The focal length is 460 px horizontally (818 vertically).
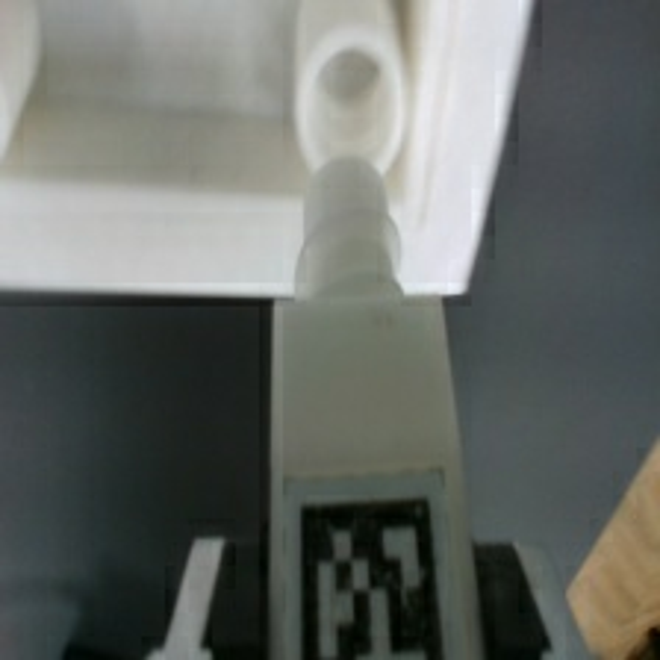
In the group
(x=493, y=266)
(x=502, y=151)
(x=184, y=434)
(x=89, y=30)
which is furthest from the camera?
(x=184, y=434)

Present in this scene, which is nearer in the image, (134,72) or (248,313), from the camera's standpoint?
(134,72)

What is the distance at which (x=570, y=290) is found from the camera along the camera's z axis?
0.725ft

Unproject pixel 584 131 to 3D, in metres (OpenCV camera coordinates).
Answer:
(0.098, -0.043, 0.183)

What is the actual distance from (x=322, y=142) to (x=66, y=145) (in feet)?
0.276

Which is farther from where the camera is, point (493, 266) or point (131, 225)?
point (493, 266)

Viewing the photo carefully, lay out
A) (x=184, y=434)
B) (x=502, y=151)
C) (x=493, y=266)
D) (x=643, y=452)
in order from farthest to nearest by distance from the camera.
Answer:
(x=643, y=452) > (x=184, y=434) > (x=493, y=266) > (x=502, y=151)

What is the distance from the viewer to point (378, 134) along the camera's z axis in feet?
0.479

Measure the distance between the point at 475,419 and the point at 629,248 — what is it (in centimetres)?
8.8

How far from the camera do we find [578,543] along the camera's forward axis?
336 millimetres

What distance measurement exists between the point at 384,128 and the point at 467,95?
0.98 inches

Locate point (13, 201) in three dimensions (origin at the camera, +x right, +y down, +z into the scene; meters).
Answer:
(-0.102, -0.022, 0.147)

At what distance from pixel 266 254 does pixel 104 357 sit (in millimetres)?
108

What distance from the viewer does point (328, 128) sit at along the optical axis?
14.6 cm

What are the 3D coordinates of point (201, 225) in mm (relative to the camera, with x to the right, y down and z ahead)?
(-44, -19, 155)

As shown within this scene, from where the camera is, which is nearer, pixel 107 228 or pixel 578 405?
pixel 107 228

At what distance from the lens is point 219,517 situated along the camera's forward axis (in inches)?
11.49

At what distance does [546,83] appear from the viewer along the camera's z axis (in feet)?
0.569

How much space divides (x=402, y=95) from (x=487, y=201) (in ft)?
0.235

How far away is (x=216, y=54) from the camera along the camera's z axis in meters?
0.157

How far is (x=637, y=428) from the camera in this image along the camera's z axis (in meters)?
0.276

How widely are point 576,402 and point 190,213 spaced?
21.6cm

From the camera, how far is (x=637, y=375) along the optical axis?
0.253 meters
